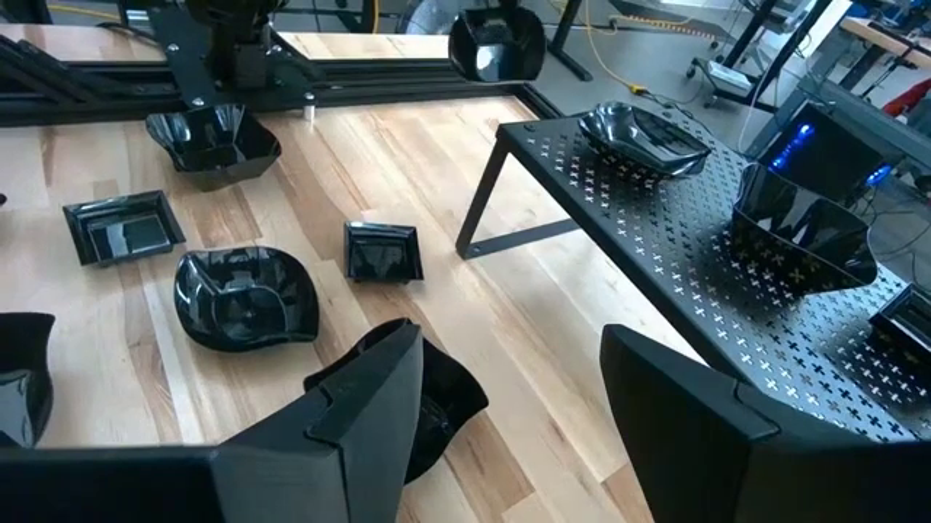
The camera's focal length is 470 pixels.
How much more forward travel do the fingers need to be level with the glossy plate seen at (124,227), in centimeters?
That'd be 23.4 cm.
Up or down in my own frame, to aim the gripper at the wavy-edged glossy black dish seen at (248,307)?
The gripper should go down.
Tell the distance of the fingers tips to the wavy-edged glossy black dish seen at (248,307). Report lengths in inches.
Close to 11.1 in.
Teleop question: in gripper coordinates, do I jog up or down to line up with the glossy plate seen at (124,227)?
It's down in the gripper's frame.
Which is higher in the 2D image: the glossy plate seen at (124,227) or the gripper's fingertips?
In the 2D image, the glossy plate seen at (124,227) appears higher than the gripper's fingertips.
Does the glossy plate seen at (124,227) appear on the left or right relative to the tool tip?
I'm going with left.
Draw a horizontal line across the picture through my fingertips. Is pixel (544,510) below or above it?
Pixel (544,510) appears below the fingertips in the picture.
